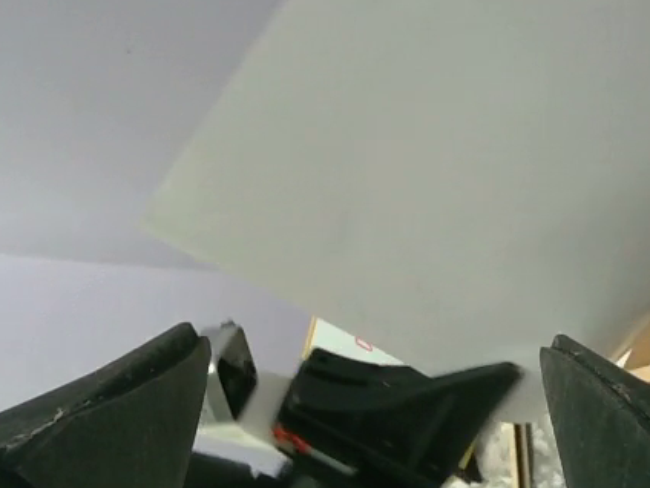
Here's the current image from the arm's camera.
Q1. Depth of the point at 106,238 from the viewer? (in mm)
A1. Somewhere near 905 mm.

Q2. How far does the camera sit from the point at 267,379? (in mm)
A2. Depth: 355 mm.

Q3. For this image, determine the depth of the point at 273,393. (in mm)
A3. I'd say 350 mm.

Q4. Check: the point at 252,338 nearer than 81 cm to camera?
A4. No.

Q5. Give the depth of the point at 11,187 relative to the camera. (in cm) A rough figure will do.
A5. The point at 11,187 sits about 76 cm away.

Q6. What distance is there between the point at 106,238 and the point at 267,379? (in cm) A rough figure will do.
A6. It's about 62 cm.

